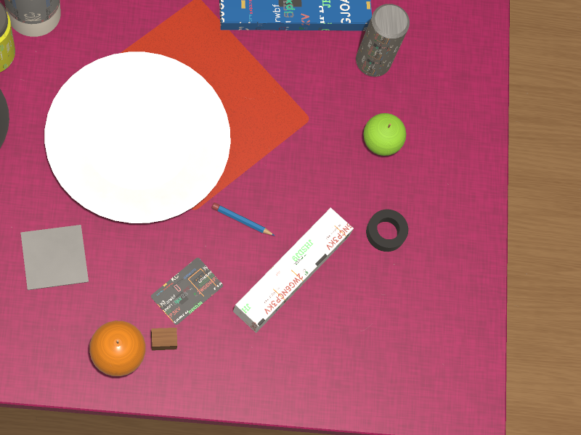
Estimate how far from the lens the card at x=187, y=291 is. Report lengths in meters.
approximately 1.77 m
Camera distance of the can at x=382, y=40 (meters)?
approximately 1.79 m
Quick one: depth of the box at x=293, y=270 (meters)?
approximately 1.76 m
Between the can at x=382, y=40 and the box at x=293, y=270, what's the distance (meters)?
approximately 0.34 m
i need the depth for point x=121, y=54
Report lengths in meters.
approximately 1.84 m
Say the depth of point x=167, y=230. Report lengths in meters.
approximately 1.79 m
